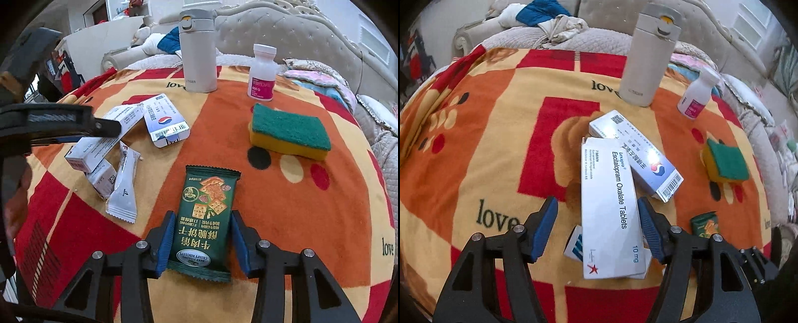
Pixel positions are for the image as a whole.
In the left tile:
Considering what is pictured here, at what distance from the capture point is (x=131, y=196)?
0.129m

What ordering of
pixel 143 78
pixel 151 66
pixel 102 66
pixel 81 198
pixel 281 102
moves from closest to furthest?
pixel 81 198, pixel 281 102, pixel 143 78, pixel 151 66, pixel 102 66

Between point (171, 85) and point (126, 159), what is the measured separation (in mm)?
239

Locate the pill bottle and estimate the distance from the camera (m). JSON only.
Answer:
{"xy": [262, 72], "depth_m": 0.199}

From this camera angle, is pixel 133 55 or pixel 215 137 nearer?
pixel 215 137

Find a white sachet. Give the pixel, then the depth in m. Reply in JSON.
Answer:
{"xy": [124, 189], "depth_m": 0.124}

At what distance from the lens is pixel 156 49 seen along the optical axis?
1189mm

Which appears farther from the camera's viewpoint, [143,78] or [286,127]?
[143,78]

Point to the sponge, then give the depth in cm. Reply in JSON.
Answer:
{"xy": [290, 131], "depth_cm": 14.2}

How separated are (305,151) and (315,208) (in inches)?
2.50

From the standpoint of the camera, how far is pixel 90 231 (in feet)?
0.392

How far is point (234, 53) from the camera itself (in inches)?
41.49

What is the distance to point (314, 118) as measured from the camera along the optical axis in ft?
0.497

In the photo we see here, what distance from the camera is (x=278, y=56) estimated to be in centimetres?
88.4

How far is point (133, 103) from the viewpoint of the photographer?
0.866 ft

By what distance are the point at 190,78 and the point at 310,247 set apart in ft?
1.009

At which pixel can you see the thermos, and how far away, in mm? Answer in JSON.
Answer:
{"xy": [198, 52], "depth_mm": 199}

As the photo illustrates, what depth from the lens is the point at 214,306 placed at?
8.2 cm

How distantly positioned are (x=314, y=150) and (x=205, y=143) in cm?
12.7

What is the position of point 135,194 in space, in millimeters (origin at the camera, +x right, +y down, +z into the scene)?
(-64, 18, 143)

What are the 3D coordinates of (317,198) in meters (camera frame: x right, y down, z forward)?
(0.121, 0.022, 0.123)

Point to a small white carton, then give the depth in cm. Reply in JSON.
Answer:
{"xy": [104, 181], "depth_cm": 13.0}
